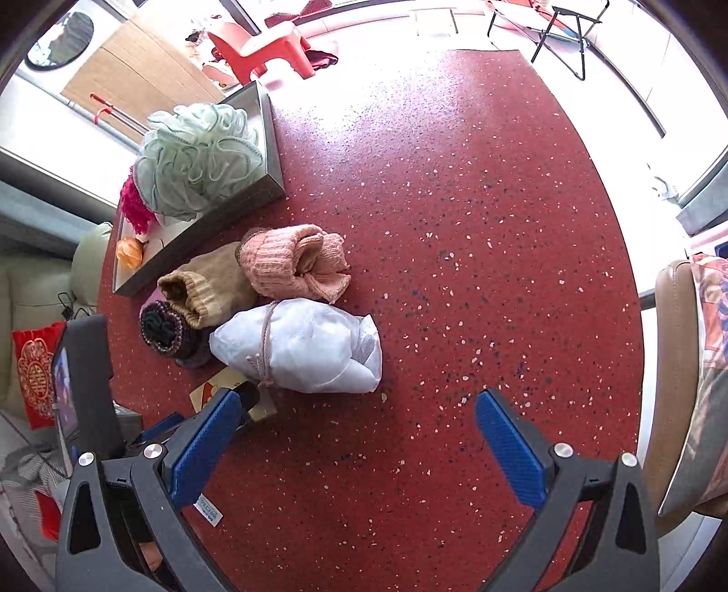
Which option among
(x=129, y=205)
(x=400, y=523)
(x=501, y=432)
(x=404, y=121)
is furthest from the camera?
(x=129, y=205)

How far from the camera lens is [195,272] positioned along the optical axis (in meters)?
0.20

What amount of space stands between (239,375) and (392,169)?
0.22 metres

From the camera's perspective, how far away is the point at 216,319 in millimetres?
190

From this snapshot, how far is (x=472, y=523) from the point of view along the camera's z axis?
15.4cm

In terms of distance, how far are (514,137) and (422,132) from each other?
8.9 cm

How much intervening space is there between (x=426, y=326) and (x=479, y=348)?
4.1cm

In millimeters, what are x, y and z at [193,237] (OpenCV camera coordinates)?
(-174, -78, 253)

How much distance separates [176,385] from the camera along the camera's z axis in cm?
25.6

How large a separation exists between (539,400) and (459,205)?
0.518 ft

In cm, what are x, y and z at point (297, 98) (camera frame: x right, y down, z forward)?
(-7.6, -27.4, 27.9)

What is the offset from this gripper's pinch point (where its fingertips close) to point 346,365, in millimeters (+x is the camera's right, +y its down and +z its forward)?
(-7, -4, 33)

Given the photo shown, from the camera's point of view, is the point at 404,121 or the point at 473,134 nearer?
the point at 473,134

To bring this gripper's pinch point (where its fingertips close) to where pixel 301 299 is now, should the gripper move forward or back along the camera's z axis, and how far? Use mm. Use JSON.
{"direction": "forward", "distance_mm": 42}

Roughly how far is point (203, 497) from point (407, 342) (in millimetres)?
277

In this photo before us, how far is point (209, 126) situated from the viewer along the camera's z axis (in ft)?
0.56

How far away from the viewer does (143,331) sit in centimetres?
18.8

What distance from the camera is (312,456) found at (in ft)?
0.66

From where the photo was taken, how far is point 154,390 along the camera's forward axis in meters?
0.27

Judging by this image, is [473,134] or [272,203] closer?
[473,134]

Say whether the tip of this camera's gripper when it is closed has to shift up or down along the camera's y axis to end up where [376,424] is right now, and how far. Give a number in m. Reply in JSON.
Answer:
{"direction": "down", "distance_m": 0.045}

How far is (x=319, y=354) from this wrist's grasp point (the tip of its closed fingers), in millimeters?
39

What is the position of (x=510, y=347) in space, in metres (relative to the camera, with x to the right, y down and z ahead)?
(0.106, 0.025, 0.172)

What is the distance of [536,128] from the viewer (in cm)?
18.6

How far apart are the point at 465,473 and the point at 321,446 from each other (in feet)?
0.36

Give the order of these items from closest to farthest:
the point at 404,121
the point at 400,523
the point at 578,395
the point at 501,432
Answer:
the point at 501,432
the point at 578,395
the point at 400,523
the point at 404,121

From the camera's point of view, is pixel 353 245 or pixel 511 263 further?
pixel 353 245
